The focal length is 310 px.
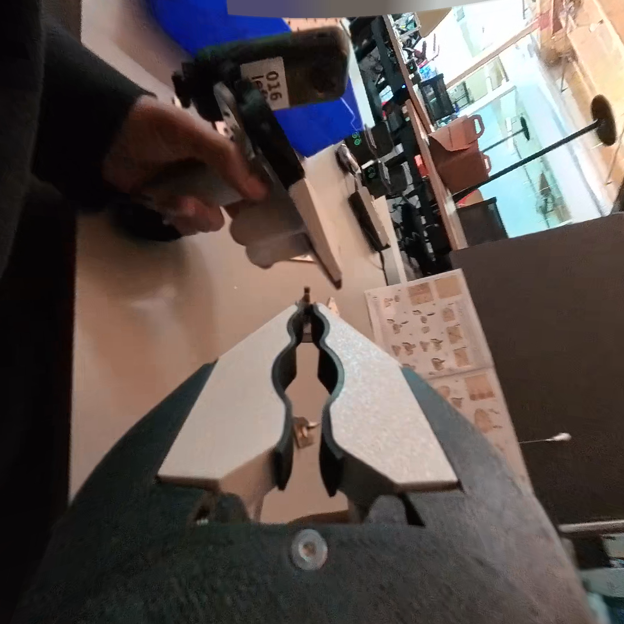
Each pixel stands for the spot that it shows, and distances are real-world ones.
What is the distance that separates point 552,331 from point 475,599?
0.584 m

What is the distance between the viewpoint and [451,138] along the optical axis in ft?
7.087

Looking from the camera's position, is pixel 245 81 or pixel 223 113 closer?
pixel 245 81

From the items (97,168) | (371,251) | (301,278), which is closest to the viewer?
(97,168)

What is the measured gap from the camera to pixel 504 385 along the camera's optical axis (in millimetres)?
490

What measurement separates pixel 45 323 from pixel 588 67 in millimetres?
7504

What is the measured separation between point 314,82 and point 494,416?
1.587 ft

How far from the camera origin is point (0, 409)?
5.78 inches

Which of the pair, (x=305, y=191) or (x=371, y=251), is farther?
(x=371, y=251)

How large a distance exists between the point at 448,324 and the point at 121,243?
478 mm

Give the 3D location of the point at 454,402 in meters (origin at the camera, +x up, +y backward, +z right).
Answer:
(-0.144, -0.488, 0.227)

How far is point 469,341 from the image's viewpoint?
50.9 cm

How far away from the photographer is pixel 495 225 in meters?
2.511

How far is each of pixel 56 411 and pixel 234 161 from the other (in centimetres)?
17.7

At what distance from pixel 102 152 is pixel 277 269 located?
0.207 metres

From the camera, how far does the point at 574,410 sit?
1.516 ft

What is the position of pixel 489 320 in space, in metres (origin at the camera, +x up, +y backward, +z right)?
(-0.016, -0.525, 0.297)

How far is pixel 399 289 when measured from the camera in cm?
57.2

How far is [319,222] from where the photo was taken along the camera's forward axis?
202 millimetres

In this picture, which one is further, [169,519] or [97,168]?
[97,168]

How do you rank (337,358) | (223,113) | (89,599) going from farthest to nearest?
(223,113)
(337,358)
(89,599)

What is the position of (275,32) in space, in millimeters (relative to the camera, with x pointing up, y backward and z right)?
(302, -365, -38)

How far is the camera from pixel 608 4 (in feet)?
15.414
